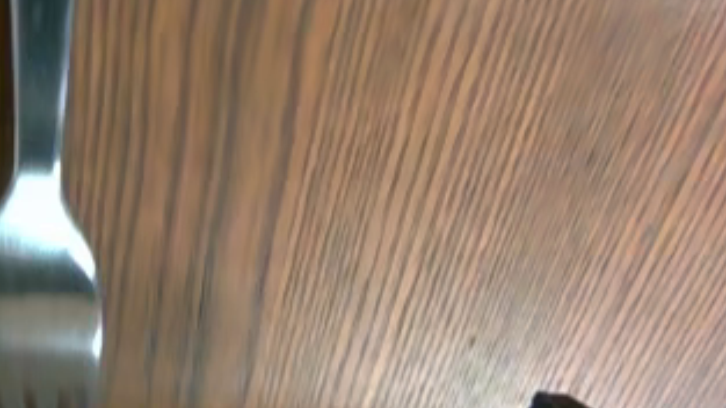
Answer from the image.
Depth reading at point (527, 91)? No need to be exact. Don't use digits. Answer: five inches
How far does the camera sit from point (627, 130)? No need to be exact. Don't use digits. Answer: six inches
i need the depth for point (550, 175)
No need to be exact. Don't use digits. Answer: six inches
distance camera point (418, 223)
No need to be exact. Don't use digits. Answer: six inches
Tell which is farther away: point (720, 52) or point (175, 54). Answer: point (720, 52)
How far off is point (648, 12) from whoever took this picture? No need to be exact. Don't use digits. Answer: five inches
